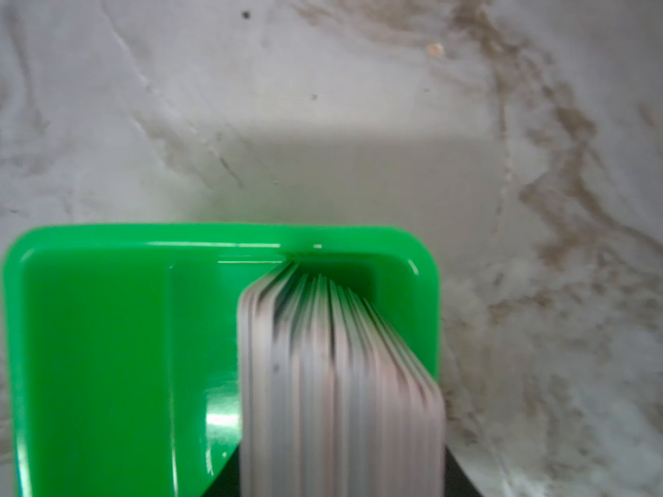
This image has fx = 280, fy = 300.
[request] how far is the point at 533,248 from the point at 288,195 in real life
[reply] 3.3 inches
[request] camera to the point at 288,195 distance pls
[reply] 3.9 inches
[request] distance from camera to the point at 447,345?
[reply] 3.7 inches
